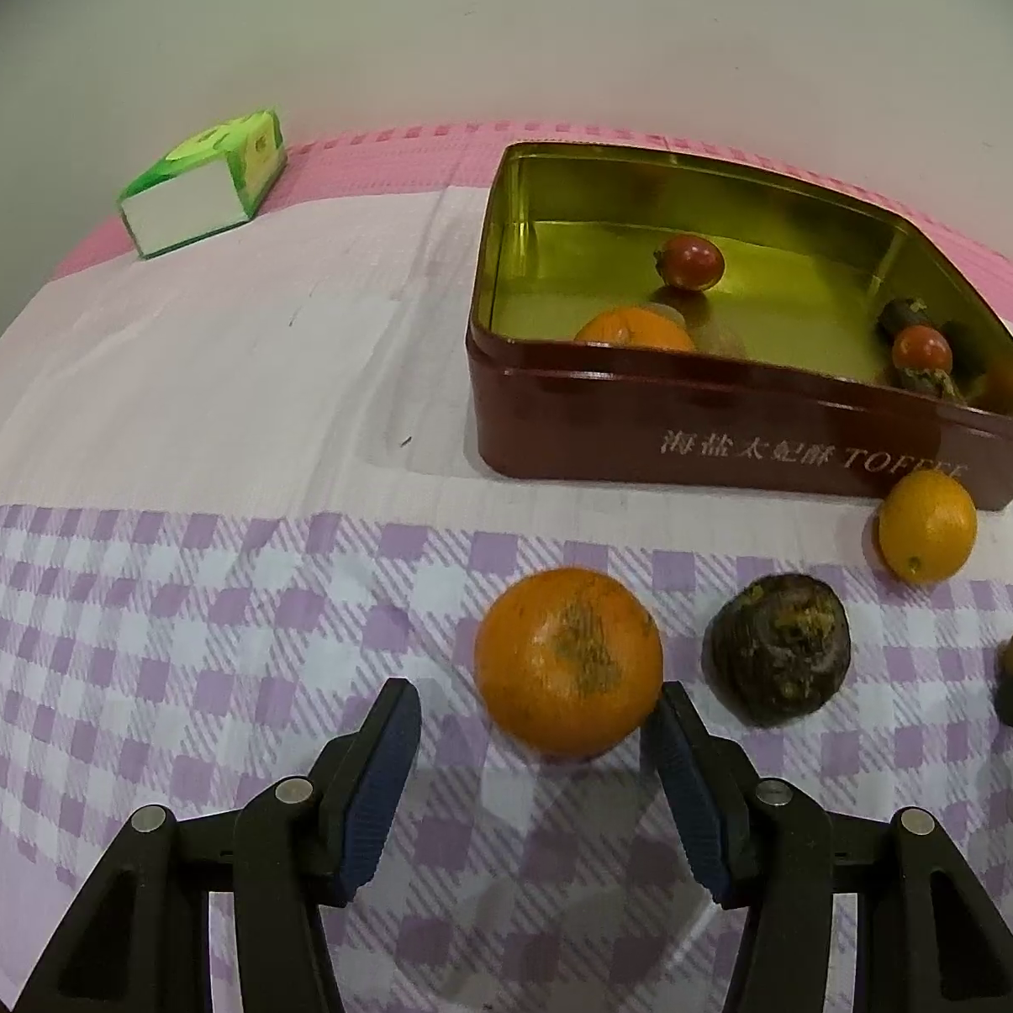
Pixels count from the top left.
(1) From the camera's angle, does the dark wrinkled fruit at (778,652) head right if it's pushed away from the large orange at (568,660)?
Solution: yes
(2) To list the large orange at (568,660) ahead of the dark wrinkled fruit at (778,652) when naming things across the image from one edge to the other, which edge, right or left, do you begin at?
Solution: left
